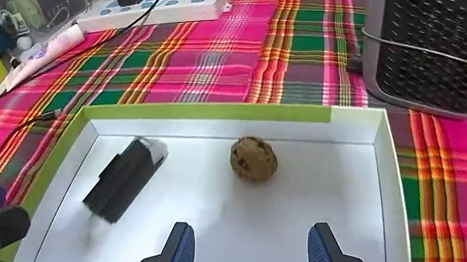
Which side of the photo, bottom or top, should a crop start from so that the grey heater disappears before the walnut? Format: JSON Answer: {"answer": "top"}
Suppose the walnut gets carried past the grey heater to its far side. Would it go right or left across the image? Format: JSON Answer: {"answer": "right"}
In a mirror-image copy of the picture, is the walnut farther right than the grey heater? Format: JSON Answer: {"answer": "yes"}
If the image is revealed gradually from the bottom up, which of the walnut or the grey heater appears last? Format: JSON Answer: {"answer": "the grey heater"}
